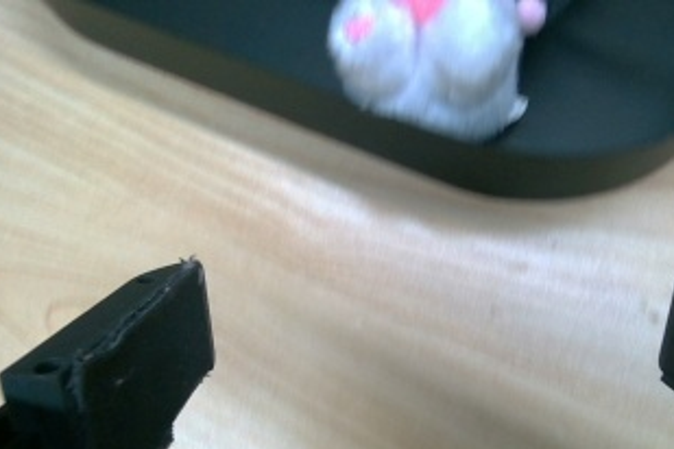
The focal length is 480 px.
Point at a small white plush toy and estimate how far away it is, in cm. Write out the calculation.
Location: (424, 53)
Endpoints: (337, 70), (518, 70)
Apparent span = 518 - 337 = 181 px
True span ≈ 4.8 cm
Distance from the camera = focal length * true span / apparent span = 480 * 4.8 / 181 = 12.7 cm
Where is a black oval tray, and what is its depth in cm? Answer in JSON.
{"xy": [640, 64], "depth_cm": 16.8}
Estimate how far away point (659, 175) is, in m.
0.156
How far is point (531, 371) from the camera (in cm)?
13.8
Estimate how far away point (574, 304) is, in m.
0.143
